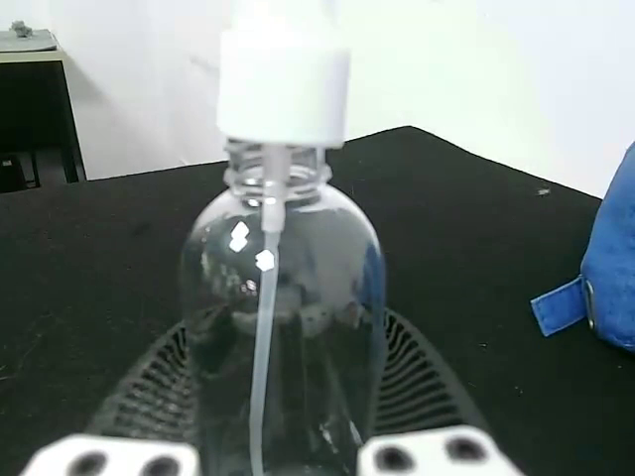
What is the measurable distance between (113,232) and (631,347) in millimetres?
257

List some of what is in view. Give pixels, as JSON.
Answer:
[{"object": "upright bottle", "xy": [298, 268]}]

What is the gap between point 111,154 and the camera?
1.662 metres

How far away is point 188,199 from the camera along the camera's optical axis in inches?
11.82

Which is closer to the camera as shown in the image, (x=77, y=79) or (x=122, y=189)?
(x=122, y=189)

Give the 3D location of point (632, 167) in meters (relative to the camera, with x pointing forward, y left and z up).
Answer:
(0.196, -0.140, 0.029)

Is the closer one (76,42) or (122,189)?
(122,189)

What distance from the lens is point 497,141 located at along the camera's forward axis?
45.0cm

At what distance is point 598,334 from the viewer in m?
0.191

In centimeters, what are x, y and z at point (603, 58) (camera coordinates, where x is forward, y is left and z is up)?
(34.8, -22.6, 13.6)

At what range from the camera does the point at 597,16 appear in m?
0.342

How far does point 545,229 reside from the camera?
273 millimetres

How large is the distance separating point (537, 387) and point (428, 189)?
173 mm

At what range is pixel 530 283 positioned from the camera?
0.223 m

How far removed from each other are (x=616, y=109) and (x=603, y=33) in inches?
2.32

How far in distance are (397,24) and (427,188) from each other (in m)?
0.285

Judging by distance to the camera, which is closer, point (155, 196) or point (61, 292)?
point (61, 292)

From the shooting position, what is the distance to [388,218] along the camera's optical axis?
0.278 metres
